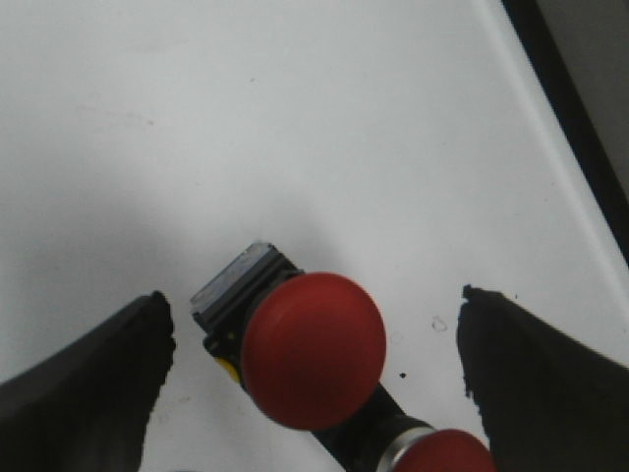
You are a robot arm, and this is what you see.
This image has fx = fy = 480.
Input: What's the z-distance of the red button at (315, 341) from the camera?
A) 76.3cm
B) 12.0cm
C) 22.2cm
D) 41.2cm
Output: B) 12.0cm
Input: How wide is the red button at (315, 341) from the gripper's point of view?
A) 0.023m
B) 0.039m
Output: B) 0.039m
